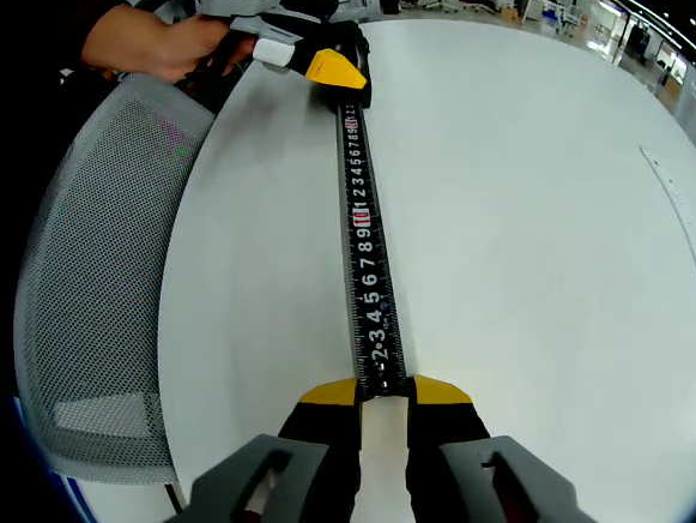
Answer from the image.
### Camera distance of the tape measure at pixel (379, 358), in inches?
Approx. 4.4 in

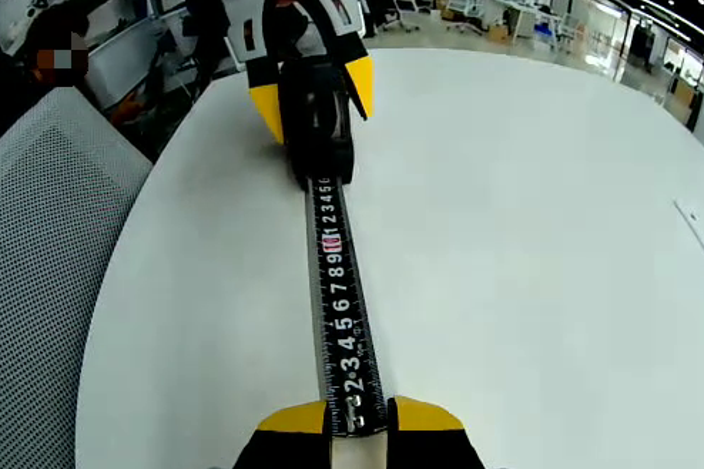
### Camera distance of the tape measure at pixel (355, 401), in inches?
Approx. 4.4 in

